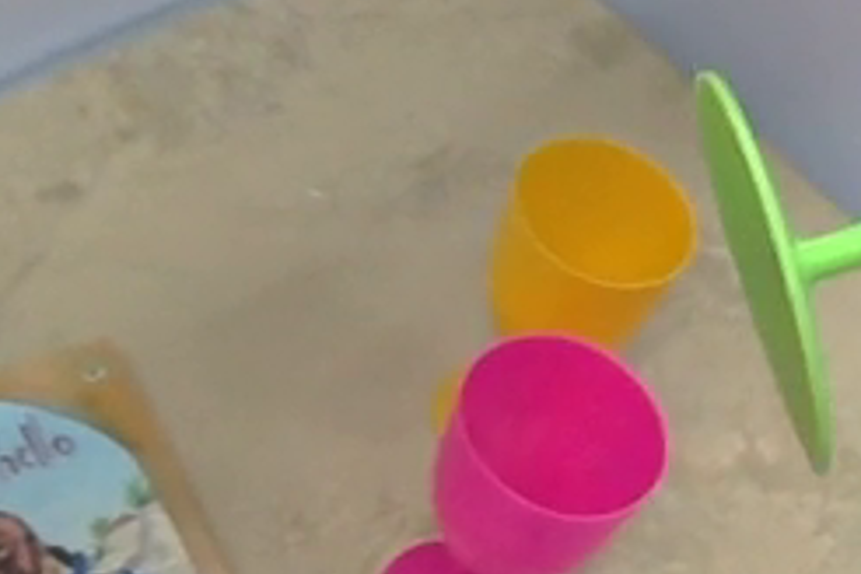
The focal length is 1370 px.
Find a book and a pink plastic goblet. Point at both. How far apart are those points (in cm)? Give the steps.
Book: pixel (22, 488), depth ≈ 60.7 cm
Pink plastic goblet: pixel (551, 449), depth ≈ 57.7 cm
Gap in the image plane ≈ 23.6 cm
Depth gap = 60.7 - 57.7 = 3.0 cm
Total distance = √(gap in the image plane² + depth gap²) = √(23.6² + 3.0²) = 23.8 cm
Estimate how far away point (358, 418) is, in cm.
68.9
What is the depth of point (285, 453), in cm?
66.5
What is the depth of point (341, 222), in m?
0.755
